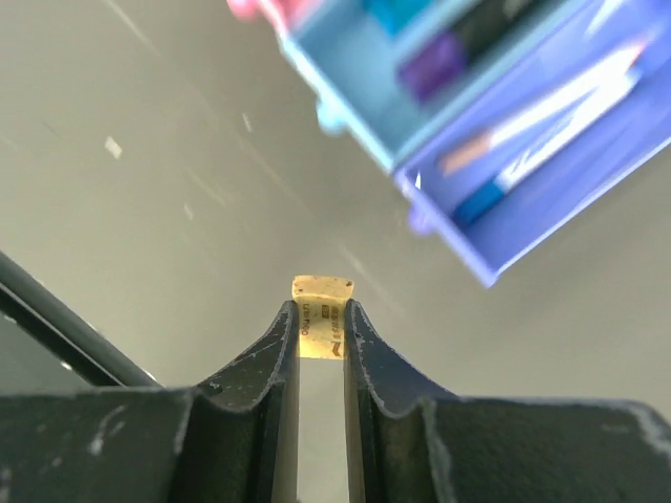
1. how far away is point 667,329 from the camera in this shot
[A] 20cm
[B] 29cm
[C] 14cm
B
2. Distance of point 552,205 from the lens?
[A] 13cm
[B] 22cm
[C] 36cm
[D] 60cm
B
3. How far does the camera sit from point 654,182?
[A] 49cm
[B] 26cm
[C] 14cm
B
